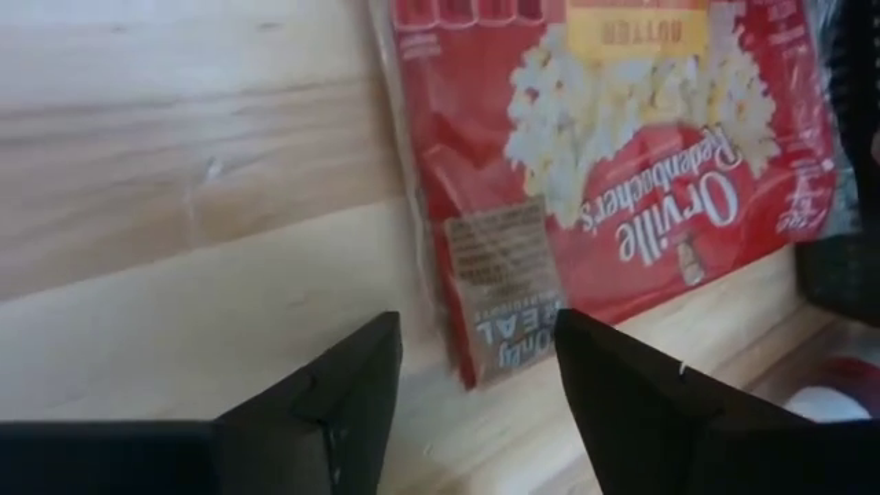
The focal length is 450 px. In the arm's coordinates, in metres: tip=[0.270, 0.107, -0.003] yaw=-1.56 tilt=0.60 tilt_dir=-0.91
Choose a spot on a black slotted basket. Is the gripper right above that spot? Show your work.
Black slotted basket: pixel (839, 260)
Going straight down, the gripper lands at: (477, 327)
Offset right in the picture ≈ 0.188 m
Offset up in the picture ≈ 0.015 m
Picture right, in the arm's axes = (cos(yaw), sin(yaw)) = (cos(-1.56), sin(-1.56)) = (0.011, -1.000)
Picture up, in the arm's axes = (-sin(yaw), cos(yaw)) = (1.000, 0.011)
Move = offset right × picture right + offset up × picture up = 0.188 × (0.011, -1.000) + 0.015 × (1.000, 0.011) = (0.017, -0.188) m
Target = tip + move = (0.270, 0.107) + (0.017, -0.188) = (0.287, -0.081) m
Distance to move = √(0.017² + (-0.188)²) = 0.189 m
Lined up (within 0.02 m)? 0.189 ≥ 0.02, so no
